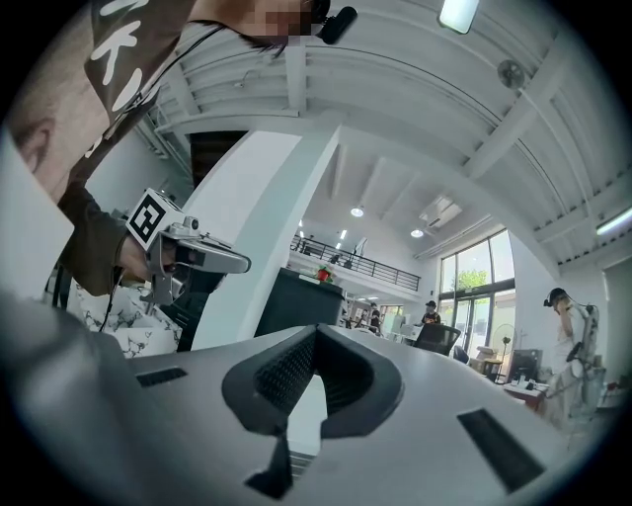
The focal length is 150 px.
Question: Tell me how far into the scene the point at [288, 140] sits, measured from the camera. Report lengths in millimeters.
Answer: ~1374mm

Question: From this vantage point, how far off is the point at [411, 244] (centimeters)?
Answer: ~723.2cm

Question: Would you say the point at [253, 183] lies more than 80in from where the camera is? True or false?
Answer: false

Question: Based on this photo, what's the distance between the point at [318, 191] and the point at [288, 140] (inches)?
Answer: ~258.5in

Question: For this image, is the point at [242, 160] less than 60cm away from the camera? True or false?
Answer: false

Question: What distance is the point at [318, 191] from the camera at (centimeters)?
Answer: ~760.0cm

